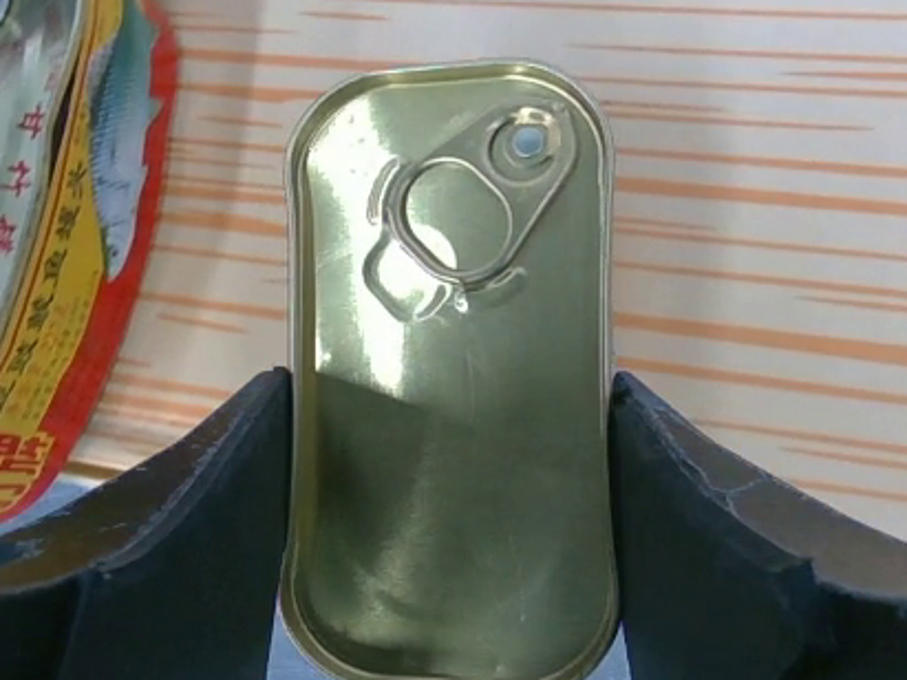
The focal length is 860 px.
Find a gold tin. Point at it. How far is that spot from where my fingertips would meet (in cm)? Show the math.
Where the fingertips would meet: pixel (447, 402), depth ≈ 14.9 cm
Gold tin: pixel (451, 566), depth ≈ 13.1 cm
Ahead = object depth − fingertip depth = 13.1 − 14.9 = -1.8 cm
Right of the fingertips ≈ 0.1 cm
Down from the fingertips ≈ 2.3 cm
Distance = √(ahead² + right² + down²) = √((-1.8)² + 0.1² + 2.3²) = 2.9 cm
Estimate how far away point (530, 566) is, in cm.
13.0
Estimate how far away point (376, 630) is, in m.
0.13
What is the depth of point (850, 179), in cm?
17.8
